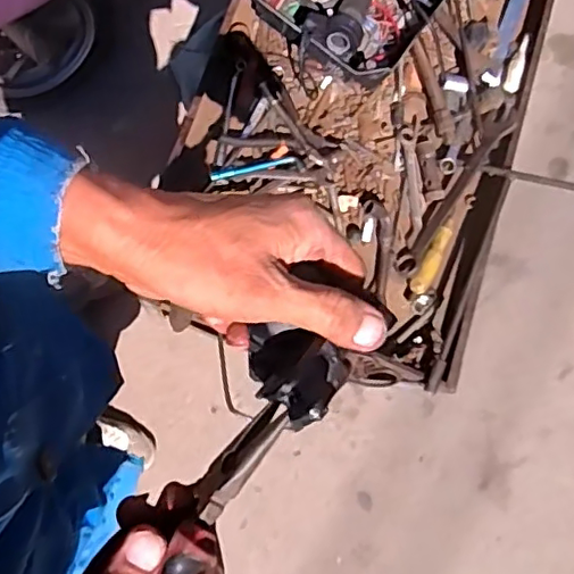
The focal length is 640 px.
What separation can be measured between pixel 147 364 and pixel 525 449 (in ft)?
2.688

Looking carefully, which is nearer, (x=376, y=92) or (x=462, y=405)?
(x=376, y=92)

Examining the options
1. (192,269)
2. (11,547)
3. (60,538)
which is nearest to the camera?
(192,269)

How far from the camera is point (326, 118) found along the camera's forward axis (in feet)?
2.599

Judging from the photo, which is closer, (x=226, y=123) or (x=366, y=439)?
(x=226, y=123)

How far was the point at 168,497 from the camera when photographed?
0.326 metres

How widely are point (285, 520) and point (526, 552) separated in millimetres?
497

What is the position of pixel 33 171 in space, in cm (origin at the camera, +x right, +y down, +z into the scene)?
(-11.9, -5.4, 28.7)

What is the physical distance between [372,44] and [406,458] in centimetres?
94.2

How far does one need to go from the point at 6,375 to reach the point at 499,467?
1259mm

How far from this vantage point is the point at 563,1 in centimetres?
152.5

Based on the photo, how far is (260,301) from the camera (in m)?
0.295

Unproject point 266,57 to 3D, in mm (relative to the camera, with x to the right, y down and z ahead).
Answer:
(-26, -296, 796)

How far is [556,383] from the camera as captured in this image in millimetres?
1451

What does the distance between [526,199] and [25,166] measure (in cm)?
137.5

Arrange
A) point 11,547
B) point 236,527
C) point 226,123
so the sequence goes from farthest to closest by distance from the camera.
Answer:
point 236,527 > point 226,123 > point 11,547

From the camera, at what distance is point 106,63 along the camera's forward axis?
55.33 inches

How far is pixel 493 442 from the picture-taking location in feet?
4.723

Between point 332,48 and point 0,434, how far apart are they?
54.3 centimetres

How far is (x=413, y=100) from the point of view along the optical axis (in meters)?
0.826

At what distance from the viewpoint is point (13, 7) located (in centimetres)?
104.5

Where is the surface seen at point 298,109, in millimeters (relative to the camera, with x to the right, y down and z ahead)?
(14, -223, 786)

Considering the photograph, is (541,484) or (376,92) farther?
(541,484)
